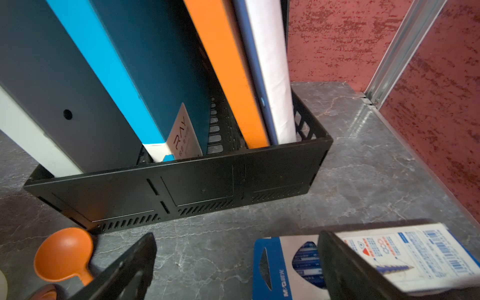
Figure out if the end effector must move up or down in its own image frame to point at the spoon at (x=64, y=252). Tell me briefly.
Looks like down.
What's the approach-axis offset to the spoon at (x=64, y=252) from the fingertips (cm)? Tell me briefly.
Looks like 4 centimetres.
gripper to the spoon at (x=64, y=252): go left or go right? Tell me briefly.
I'd say left.
